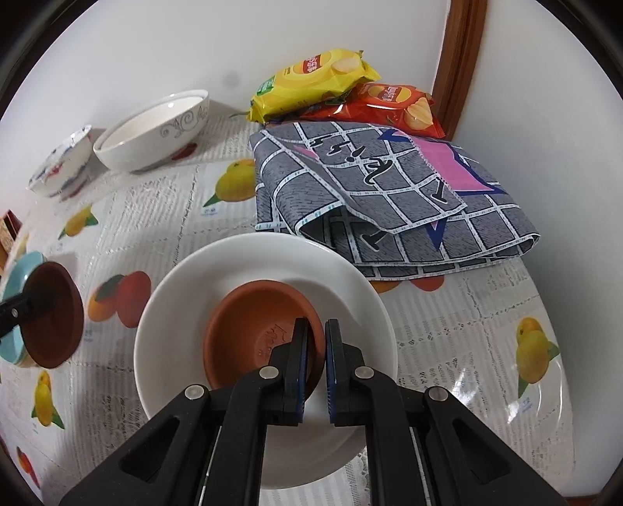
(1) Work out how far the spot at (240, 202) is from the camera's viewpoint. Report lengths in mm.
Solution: 222 millimeters
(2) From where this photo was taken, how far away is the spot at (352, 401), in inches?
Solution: 2.6 inches
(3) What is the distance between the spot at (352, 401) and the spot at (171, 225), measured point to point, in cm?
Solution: 21.9 centimeters
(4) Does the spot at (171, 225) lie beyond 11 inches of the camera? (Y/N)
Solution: N
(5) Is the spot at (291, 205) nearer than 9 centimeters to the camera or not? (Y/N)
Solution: N
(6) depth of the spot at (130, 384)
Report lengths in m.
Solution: 0.121 meters
